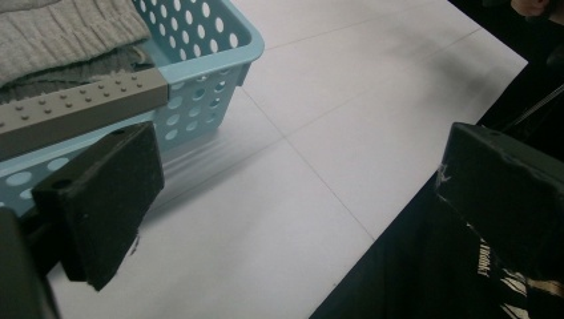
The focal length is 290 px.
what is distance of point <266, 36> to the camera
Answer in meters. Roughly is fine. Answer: Approx. 0.30 m
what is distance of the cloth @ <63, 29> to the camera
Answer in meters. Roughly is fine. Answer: Approx. 0.16 m
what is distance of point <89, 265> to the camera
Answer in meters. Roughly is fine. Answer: Approx. 0.06 m
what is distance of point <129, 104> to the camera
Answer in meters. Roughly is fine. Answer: Approx. 0.12 m
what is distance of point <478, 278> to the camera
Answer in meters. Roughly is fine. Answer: Approx. 0.23 m
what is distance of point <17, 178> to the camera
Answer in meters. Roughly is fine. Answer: Approx. 0.12 m
